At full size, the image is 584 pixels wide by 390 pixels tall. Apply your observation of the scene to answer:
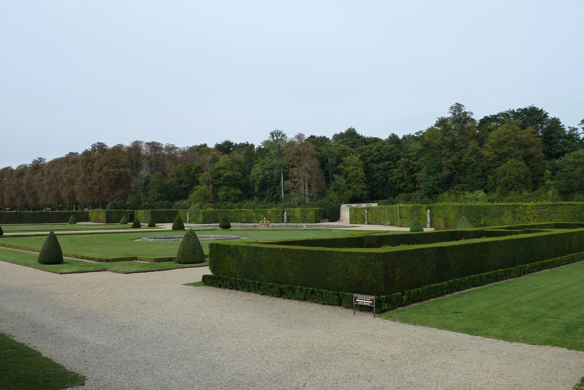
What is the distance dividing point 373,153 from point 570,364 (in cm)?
6544

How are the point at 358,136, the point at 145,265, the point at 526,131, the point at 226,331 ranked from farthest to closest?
the point at 358,136 > the point at 526,131 > the point at 145,265 > the point at 226,331

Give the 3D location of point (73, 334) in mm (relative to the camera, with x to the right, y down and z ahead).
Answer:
(-3365, 2149, 6438)

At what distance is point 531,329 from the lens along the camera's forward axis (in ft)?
20.4

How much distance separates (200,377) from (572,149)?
6332 cm

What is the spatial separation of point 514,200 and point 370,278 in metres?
42.5

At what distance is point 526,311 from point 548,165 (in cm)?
5211

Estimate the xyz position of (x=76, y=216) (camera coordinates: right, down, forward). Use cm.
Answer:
(-3052, 308, 5909)

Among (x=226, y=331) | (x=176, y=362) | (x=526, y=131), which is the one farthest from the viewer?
(x=526, y=131)

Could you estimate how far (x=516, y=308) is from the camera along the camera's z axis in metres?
7.47

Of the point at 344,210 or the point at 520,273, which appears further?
the point at 344,210

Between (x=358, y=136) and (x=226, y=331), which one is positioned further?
(x=358, y=136)

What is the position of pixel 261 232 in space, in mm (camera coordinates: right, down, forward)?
(-2355, 2954, 32625)

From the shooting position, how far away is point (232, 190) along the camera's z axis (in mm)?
67438

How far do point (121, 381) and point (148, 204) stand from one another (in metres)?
63.5

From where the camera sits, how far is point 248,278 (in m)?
9.81

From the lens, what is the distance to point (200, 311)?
784cm

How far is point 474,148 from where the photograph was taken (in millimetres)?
55812

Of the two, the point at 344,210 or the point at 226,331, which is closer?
the point at 226,331

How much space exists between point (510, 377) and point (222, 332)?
13.0 ft

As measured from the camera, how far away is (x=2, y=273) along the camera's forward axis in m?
12.9

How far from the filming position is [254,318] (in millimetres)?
7305

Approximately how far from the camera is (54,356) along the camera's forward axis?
542 centimetres
